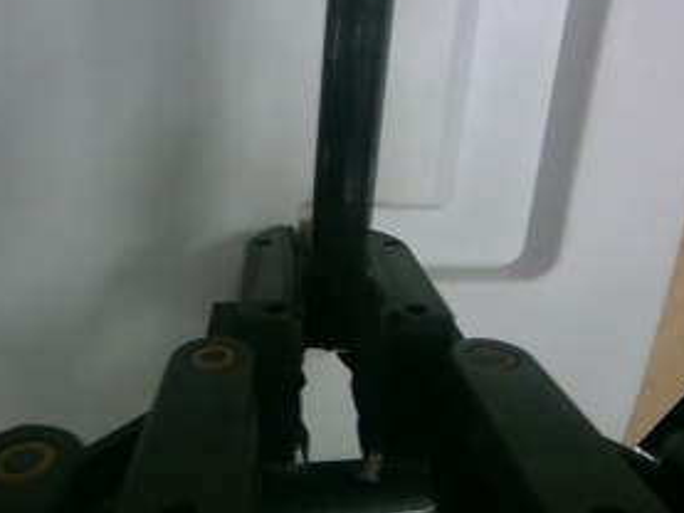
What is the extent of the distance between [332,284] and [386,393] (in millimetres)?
19

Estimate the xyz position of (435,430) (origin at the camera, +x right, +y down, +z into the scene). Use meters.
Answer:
(0.013, 0.025, 0.079)

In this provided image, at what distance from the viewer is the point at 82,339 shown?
12.1cm

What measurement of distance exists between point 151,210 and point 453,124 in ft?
0.244

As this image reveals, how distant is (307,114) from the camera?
11.3 cm

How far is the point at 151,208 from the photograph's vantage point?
11.6cm

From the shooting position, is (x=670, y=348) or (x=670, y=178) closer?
(x=670, y=178)

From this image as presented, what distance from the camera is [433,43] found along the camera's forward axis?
0.411 ft

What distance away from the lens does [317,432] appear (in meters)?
0.116

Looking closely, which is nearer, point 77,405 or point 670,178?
point 77,405

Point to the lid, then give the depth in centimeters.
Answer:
[55,208], 11.2 centimeters

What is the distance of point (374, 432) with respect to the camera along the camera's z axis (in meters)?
0.083

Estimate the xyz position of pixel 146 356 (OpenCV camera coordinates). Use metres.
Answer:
(-0.044, 0.023, 0.118)

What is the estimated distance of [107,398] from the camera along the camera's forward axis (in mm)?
118

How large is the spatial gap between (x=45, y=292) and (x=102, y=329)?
1.6cm

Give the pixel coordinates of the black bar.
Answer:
(354, 146)

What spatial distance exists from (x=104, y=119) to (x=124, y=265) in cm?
3.3

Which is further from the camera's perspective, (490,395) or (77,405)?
(77,405)

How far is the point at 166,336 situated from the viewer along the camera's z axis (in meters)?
0.117
